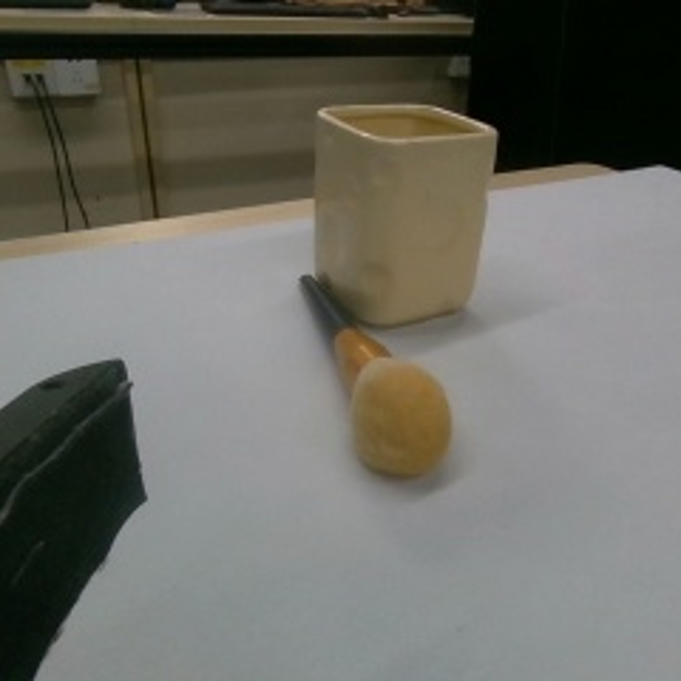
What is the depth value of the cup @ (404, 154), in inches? 11.8 in
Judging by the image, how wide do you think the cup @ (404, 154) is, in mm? 95 mm
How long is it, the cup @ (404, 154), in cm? 13.4 cm
